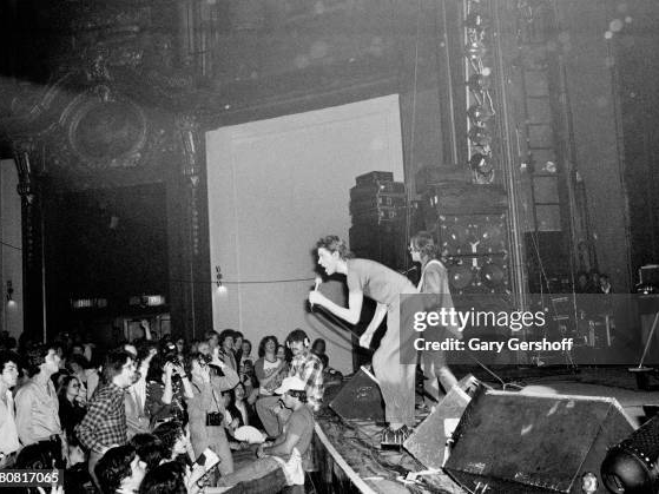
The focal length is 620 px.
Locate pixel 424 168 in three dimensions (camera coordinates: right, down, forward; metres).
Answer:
(1.01, -0.83, 6.52)

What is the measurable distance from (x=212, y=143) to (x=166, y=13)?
2373mm

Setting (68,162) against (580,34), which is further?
(68,162)

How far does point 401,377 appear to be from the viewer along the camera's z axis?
3.82 m

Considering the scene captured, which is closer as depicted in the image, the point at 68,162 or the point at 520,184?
the point at 520,184

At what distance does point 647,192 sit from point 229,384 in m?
6.42

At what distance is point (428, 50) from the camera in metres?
8.67

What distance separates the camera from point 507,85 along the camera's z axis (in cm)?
705

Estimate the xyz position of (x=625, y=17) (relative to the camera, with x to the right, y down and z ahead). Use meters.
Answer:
(4.21, -3.27, 8.80)

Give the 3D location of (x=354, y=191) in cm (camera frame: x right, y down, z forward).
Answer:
(32, -72, 803)

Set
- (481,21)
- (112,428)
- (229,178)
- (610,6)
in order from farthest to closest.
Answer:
1. (229,178)
2. (610,6)
3. (481,21)
4. (112,428)

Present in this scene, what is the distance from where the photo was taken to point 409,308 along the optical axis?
13.0ft

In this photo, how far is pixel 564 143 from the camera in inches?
351

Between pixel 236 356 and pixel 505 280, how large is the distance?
363 cm

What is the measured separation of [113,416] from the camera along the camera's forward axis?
12.8 ft

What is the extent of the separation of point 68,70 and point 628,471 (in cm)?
1178

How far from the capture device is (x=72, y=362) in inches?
244

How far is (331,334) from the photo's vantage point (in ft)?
32.0

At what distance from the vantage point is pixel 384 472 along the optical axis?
10.7 feet

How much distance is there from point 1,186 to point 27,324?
2.87m

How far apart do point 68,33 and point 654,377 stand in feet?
36.2

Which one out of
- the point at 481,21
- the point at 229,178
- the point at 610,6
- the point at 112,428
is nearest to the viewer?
the point at 112,428

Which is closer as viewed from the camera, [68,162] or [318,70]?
[318,70]
